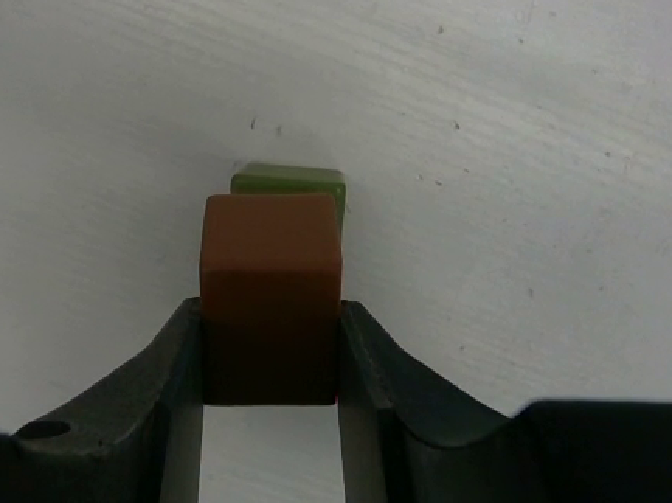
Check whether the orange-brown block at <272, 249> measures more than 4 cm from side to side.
No.
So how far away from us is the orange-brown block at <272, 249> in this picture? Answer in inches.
5.1 in.
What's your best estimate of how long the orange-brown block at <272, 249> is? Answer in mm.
47 mm.
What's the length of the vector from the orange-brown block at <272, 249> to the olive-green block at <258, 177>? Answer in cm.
3.6 cm.
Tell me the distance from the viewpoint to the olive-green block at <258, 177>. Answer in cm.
16.0 cm.
